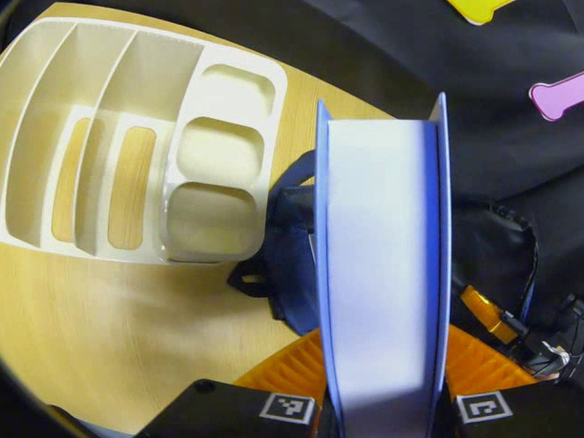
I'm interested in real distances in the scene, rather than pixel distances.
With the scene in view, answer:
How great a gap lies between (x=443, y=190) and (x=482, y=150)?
2.367ft

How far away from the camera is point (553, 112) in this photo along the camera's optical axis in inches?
16.46

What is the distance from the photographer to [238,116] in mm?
275

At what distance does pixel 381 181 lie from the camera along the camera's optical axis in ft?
0.300

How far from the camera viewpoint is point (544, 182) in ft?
1.931

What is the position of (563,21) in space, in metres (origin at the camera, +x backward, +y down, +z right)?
(-0.219, -0.417, 0.444)

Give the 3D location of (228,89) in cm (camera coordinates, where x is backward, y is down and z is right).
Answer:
(-27.3, -14.8, -7.6)

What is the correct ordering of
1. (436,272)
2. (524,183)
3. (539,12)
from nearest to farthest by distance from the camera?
(436,272) → (539,12) → (524,183)

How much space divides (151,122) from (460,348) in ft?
1.472

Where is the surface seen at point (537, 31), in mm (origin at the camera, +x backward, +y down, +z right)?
(-275, -403, 413)

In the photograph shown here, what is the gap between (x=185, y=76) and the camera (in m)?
0.284

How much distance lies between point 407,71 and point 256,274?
522 millimetres

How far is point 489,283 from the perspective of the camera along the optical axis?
32.9 centimetres

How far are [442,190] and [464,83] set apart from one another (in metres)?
0.585

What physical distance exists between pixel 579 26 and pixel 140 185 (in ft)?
2.675

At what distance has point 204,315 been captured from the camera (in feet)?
1.250

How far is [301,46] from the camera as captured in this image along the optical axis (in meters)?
0.474

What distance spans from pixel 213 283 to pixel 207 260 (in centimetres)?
15.2

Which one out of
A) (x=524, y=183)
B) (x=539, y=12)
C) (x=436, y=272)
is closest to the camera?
(x=436, y=272)

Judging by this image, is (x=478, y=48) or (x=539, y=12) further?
(x=478, y=48)

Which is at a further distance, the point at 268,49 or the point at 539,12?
the point at 268,49

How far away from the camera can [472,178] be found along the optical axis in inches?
26.63

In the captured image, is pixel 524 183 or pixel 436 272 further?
pixel 524 183
